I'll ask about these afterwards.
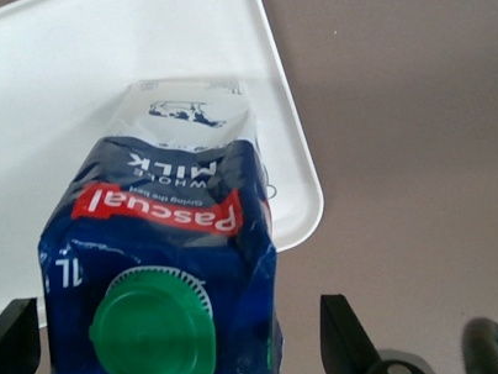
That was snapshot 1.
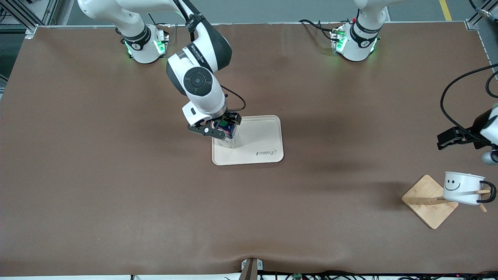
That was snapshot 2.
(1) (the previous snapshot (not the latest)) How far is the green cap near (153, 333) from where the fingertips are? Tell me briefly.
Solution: Around 4.2 cm, I'd say.
